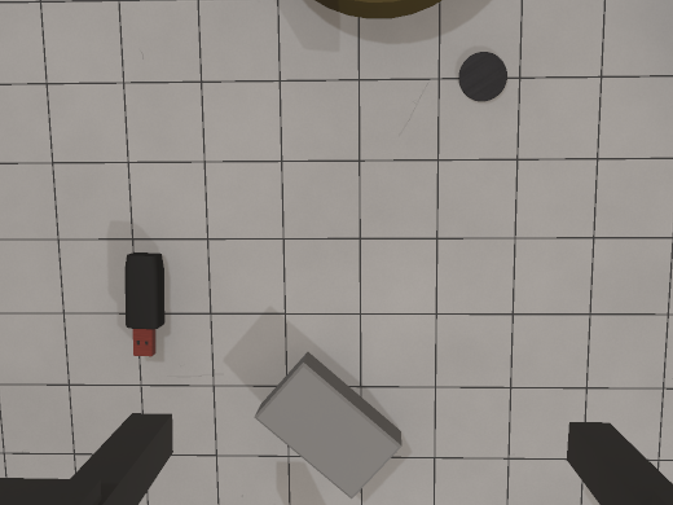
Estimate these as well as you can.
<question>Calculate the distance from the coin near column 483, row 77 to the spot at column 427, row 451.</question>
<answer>15.7 centimeters</answer>
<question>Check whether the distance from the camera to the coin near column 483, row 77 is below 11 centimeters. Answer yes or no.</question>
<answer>no</answer>
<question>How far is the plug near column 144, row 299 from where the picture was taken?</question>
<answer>25.8 centimeters</answer>
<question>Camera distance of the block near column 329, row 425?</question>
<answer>25.3 centimeters</answer>
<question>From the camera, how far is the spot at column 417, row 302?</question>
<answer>26.2 centimeters</answer>
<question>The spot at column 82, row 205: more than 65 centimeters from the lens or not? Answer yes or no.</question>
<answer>no</answer>
